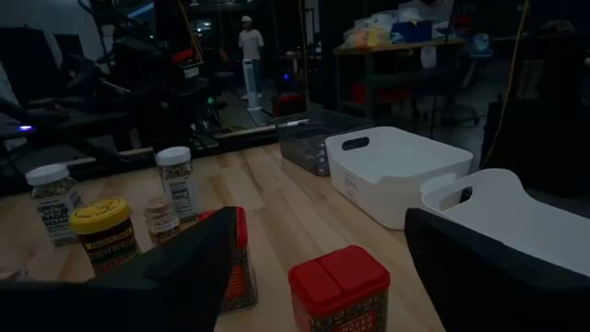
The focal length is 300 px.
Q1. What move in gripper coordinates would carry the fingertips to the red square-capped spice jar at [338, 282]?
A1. Right by 0.7 inches, down by 3.5 inches, forward by 2.6 inches.

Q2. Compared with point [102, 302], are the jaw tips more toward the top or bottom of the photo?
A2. Top.

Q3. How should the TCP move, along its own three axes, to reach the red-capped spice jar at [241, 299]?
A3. Left by 2.5 inches, down by 6.3 inches, forward by 4.9 inches.

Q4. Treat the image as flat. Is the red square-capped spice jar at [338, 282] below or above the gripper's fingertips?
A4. Below.

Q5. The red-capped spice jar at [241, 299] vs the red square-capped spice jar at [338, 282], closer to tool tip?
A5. The red square-capped spice jar.

